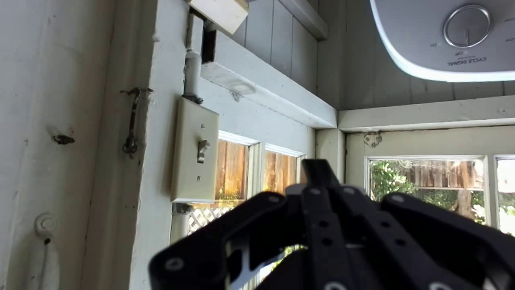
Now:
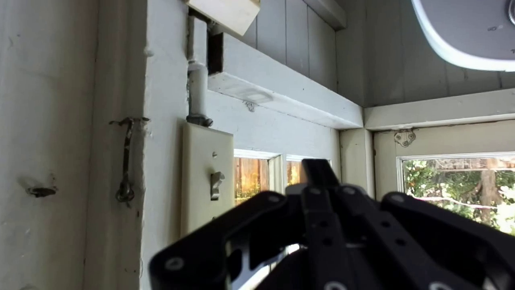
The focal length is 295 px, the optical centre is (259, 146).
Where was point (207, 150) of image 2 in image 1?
[196, 122]
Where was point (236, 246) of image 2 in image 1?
on the gripper
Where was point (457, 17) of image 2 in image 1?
[407, 34]
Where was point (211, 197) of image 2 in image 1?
[198, 160]
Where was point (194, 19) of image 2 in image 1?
[194, 16]
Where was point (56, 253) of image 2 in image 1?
[69, 191]
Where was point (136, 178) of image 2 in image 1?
[139, 135]
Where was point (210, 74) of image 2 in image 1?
[203, 62]
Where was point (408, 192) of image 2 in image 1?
[374, 189]
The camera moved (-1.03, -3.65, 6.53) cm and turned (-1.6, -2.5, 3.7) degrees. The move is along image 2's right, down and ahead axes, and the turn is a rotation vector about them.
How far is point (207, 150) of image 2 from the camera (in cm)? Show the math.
In image 1: (196, 122)
Lens distortion: small
Corrected for the turn = (196, 122) rotated by (1.6, 2.5, -3.7) degrees = (208, 118)
Disparity in y = 118 - 150 = -32 px
Pixels from centre = 118 - 146 = -28 px
Depth = (focal length * move down - pixels from centre * move ahead) / disparity = (295 * (-3.65) - (-28) * 6.53) / (-32) = (-1076.75 - (-182.84)) / (-32) = -893.91 / (-32) = 27.9 cm
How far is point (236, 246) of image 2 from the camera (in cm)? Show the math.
In image 1: it moves with the camera, so can't triangulate
Depth ≈ 9.7 cm
